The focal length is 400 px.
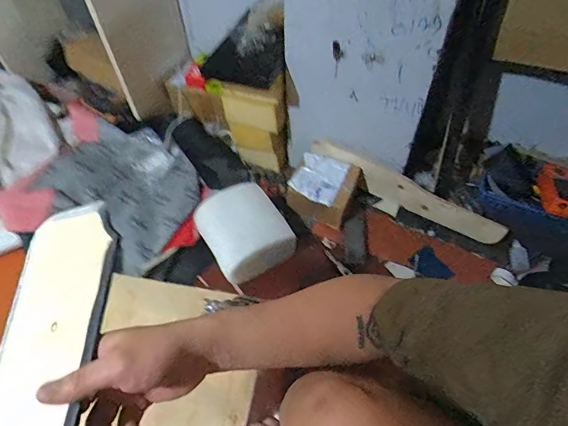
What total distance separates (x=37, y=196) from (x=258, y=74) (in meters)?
0.67

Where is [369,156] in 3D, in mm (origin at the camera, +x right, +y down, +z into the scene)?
(219, -145, 1019)

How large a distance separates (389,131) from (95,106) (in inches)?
34.70

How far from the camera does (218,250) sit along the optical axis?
3.049 feet

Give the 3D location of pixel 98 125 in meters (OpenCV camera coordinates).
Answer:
(-0.559, -0.264, 1.203)

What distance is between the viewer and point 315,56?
90.4cm

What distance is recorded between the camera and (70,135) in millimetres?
1194

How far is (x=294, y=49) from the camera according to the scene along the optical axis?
92.6cm

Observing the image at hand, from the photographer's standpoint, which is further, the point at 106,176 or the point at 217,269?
the point at 106,176

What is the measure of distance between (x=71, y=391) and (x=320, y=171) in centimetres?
79.3

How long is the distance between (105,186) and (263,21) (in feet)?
2.00

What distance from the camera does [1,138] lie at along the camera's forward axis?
1.14 m

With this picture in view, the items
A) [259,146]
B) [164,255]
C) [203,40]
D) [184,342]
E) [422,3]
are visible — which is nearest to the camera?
[184,342]

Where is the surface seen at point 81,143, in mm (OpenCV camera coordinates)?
(-606, -207, 1193)

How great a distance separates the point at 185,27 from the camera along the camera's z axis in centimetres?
121.9

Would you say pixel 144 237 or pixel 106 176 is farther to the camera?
pixel 106 176

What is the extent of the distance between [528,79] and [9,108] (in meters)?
1.43

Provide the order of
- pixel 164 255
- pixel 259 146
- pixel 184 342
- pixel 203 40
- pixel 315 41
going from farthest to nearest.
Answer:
pixel 203 40, pixel 259 146, pixel 164 255, pixel 315 41, pixel 184 342

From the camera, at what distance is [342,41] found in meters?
0.83

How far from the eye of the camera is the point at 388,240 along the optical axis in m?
1.08

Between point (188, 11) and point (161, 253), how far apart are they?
727 millimetres

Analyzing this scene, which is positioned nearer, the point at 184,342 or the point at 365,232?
the point at 184,342

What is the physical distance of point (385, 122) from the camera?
3.049 feet
